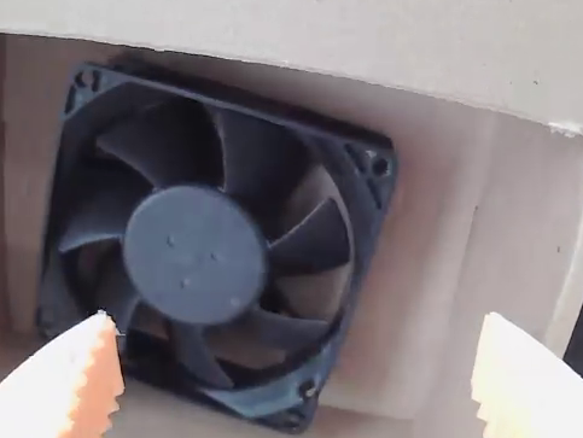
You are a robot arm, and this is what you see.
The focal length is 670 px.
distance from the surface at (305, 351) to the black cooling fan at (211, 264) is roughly 0.043 meters
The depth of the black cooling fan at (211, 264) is 0.191 meters.
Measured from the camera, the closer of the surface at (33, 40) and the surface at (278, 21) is the surface at (278, 21).
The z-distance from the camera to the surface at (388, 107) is 0.201 meters.
